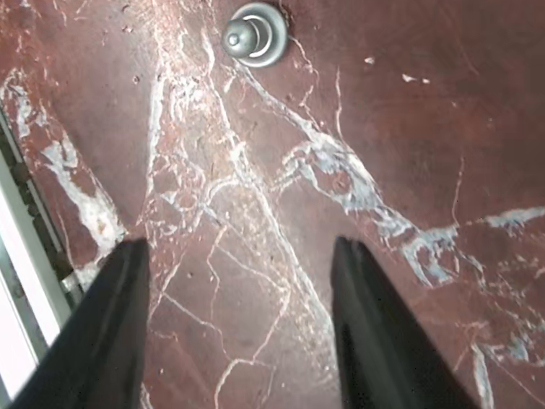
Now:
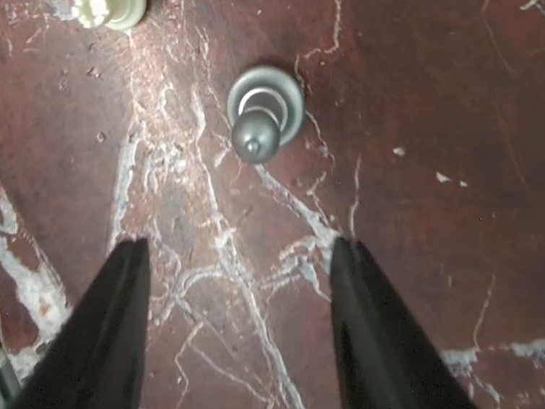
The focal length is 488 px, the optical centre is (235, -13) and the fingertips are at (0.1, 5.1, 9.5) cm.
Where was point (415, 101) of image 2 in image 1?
[377, 17]
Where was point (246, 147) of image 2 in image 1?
[241, 69]
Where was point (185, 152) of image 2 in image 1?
[200, 83]
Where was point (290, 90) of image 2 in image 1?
[274, 20]
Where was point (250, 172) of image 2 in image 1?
[252, 93]
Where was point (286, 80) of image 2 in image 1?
[271, 12]
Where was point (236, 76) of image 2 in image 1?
[232, 14]
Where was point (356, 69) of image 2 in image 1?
out of view
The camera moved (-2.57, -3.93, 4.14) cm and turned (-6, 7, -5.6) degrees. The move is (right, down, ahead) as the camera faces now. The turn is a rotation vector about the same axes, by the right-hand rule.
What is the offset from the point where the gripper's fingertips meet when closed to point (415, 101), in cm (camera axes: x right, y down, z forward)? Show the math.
Match in image 1: (377, 17)
Lens distortion: small
Without the rotation = (377, 17) rotated by (6, -7, 5.6) degrees = (313, -24)
Parallax in y = -24 - 101 = -125 px
Pixels from centre = -24 - (-13) = -11 px
Depth = (focal length * move down - pixels from centre * move ahead) / parallax = (488 * (-3.93) - (-11) * 4.14) / (-125) = (-1917.84 - (-45.54)) / (-125) = -1872.3 / (-125) = 15.0 cm
Right of the camera ≈ 5.5 cm
Down from the camera ≈ 3.3 cm
From the fingertips = (right, down, depth) - fingertips = (5.5, 3.3, 15.0) - (0.1, 5.1, 9.5) = (5.4, -1.8, 5.5) cm
Between the fingers? no
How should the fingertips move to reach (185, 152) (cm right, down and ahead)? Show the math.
Match in image 1: (200, 83)
Lens distortion: small
Without the rotation = (200, 83) rotated by (6, -7, 5.6) degrees = (133, 25)
Parallax in y = 25 - 152 = -127 px
Pixels from centre = 25 - (-13) = 38 px
Depth = (focal length * move down - pixels from centre * move ahead) / parallax = (488 * (-3.93) - 38 * 4.14) / (-127) = (-1917.84 - 157.32) / (-127) = -2075.16 / (-127) = 16.3 cm
Right of the camera ≈ -1.7 cm
Down from the camera ≈ 5.2 cm
From the fingertips = (right, down, depth) - fingertips = (-1.7, 5.2, 16.3) - (0.1, 5.1, 9.5) = (-1.8, 0.1, 6.8) cm
Between the fingers? no
